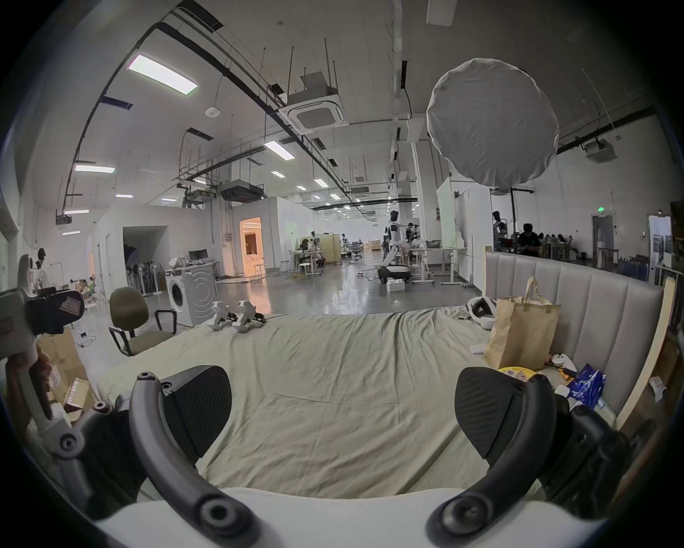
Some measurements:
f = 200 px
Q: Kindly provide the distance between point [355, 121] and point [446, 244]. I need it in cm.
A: 499.5 cm
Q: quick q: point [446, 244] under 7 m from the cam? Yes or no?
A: yes
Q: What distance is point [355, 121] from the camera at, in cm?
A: 547.4 cm
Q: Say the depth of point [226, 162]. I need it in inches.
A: 182.6 in
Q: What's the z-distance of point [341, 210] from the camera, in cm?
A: 757.1 cm
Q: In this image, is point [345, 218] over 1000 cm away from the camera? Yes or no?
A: no
